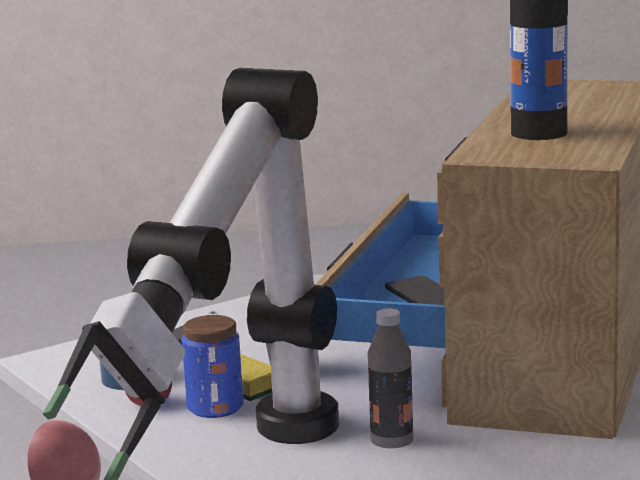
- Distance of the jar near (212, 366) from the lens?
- Around 7.1 feet.
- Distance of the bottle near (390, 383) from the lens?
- Around 6.7 feet.
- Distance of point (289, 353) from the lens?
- Around 6.8 feet.
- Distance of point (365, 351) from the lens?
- Around 7.9 feet.
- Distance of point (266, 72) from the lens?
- Around 6.4 feet.
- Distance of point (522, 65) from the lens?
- Around 6.9 feet.
